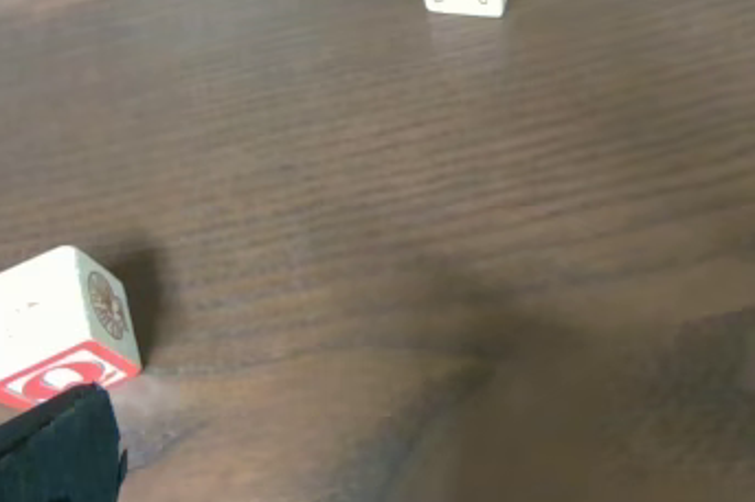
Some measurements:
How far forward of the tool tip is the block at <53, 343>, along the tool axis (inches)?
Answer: 2.8
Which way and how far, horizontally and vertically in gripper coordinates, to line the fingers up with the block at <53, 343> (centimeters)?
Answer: left by 10.1, down by 4.1
